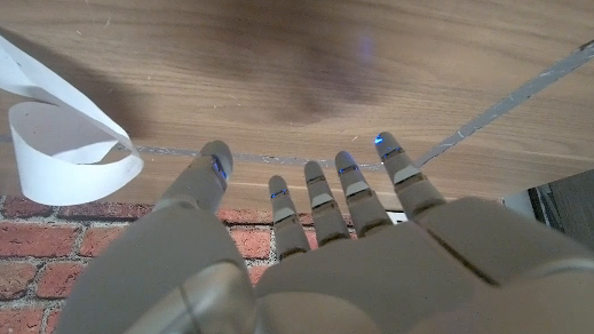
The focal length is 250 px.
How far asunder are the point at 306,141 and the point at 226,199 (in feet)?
0.845

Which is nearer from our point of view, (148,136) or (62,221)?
(148,136)

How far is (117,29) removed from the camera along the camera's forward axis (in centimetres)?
15.0

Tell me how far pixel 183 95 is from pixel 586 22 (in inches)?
10.11

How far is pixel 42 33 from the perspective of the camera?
0.151 metres

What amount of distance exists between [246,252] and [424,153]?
38.1 cm

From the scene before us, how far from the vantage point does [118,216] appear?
503 millimetres

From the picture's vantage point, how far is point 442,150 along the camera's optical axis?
29.0 cm

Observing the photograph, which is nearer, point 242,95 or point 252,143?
point 242,95

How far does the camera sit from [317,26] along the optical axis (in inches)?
5.93

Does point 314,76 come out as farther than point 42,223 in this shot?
No

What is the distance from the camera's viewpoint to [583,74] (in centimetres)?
18.8

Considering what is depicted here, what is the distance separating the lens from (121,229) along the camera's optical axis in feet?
1.635

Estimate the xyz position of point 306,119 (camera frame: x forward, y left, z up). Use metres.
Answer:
(0.235, -0.008, 0.040)

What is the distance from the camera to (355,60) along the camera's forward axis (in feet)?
0.568

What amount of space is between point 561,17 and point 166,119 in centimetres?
28.1

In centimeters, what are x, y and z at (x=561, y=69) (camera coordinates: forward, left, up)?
(18.3, -17.7, 6.0)

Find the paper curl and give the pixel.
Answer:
(61, 152)
